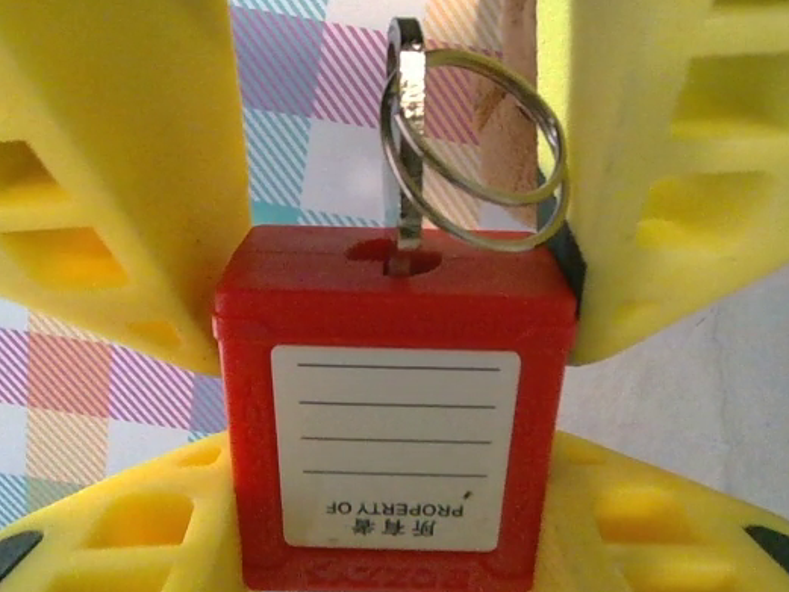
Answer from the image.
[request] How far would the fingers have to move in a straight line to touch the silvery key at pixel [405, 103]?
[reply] About 5.8 cm
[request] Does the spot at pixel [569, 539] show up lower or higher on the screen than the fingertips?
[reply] Lower
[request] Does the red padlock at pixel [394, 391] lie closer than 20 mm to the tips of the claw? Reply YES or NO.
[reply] NO
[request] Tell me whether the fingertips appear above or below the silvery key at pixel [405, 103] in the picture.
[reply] Below
